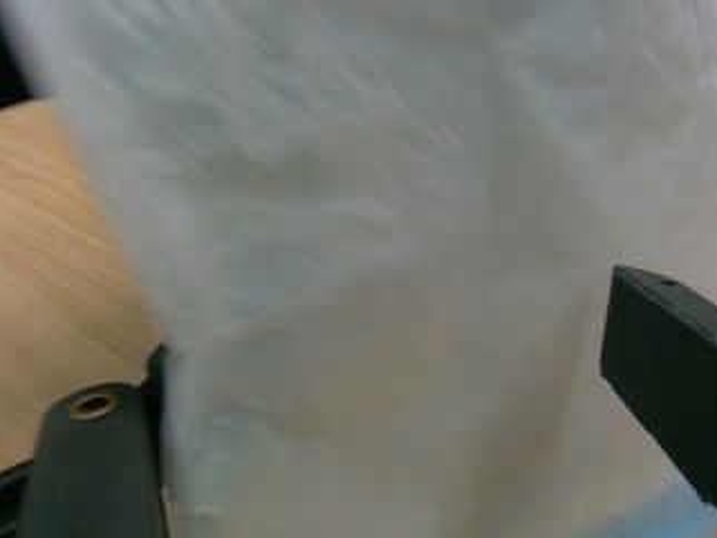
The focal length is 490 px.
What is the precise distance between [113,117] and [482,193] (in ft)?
0.218

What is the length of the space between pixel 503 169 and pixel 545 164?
0.012 m

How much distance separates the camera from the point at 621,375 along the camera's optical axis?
0.274ft

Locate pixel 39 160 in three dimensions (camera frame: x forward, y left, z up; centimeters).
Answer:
(40.1, 24.8, 8.5)

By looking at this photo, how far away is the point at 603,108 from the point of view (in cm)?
10.6

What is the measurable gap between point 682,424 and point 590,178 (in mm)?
60

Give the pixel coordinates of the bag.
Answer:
(431,225)

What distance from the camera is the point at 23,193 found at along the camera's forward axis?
0.367m

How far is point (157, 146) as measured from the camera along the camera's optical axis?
0.080 meters

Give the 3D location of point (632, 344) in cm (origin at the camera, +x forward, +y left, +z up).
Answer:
(8.0, -4.7, -1.3)

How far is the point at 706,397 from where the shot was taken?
0.063 metres

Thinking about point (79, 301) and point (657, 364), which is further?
point (79, 301)

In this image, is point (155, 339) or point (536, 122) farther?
point (155, 339)

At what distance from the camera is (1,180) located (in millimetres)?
382

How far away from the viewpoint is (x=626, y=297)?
82 millimetres

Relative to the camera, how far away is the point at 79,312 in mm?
275

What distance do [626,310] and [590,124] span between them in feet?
0.153

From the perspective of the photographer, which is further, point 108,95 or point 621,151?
point 621,151
